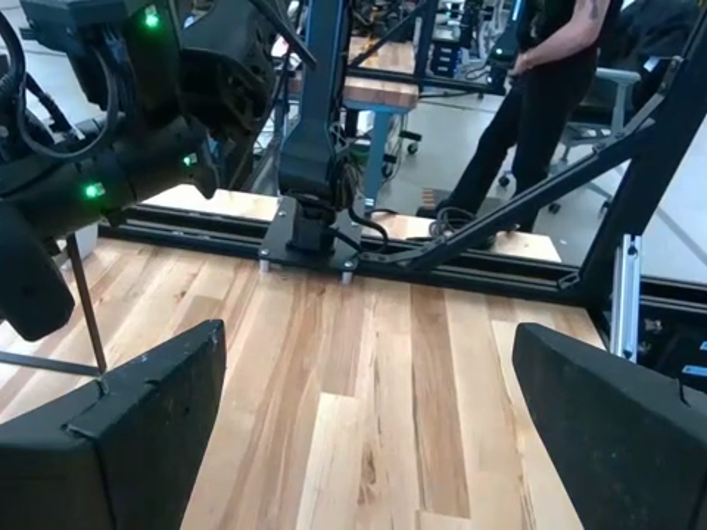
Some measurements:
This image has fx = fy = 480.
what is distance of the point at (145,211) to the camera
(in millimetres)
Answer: roughly 661 mm
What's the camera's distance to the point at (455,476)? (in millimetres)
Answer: roughly 400 mm
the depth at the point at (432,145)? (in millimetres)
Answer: roughly 3500 mm
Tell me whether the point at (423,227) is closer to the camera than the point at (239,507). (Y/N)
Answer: N
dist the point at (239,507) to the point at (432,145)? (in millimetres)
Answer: roughly 3382 mm
